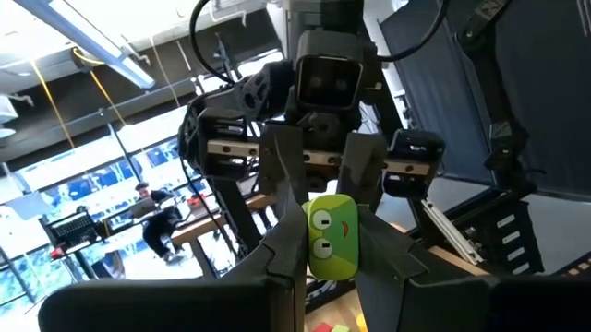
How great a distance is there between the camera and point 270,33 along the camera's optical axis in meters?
3.985

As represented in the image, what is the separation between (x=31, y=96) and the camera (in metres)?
3.733

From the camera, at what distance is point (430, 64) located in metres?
2.621

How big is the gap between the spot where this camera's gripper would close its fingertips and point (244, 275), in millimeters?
55

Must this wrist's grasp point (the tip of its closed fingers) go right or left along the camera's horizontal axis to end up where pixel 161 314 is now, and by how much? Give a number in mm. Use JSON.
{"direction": "left", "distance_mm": 27}

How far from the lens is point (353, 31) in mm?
265

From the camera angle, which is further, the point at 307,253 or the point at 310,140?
the point at 310,140

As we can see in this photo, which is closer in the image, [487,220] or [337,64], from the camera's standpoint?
[337,64]

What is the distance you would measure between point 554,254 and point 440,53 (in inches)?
66.35

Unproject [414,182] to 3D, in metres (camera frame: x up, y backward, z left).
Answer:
(-0.011, -0.249, -0.097)

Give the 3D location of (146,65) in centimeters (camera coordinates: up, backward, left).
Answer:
(138.6, -395.0, 202.4)

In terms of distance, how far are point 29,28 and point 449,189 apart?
4.513 meters

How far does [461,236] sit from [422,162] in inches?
16.50

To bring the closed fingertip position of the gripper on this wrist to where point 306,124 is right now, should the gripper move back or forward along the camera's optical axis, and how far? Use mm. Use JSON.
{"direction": "forward", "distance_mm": 123}

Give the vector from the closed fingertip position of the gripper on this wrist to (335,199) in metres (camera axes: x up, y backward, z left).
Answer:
(0.010, 0.019, -0.001)

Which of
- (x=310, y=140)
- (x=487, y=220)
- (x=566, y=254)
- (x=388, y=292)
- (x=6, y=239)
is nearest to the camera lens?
(x=388, y=292)

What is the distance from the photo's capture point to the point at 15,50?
10.449ft

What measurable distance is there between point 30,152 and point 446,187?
4.927m

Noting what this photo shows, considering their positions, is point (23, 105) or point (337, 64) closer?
point (337, 64)

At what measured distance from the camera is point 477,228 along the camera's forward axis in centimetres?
65.1

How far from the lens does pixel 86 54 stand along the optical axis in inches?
143.21

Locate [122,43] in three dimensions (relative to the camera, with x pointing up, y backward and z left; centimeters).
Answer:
(143.8, -339.5, 202.0)

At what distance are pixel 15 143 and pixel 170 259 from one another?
8.066 ft

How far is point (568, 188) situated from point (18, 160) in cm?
559.5

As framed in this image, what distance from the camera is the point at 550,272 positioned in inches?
57.20

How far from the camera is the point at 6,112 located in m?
3.556

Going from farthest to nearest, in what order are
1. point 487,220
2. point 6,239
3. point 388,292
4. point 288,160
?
point 6,239
point 487,220
point 288,160
point 388,292
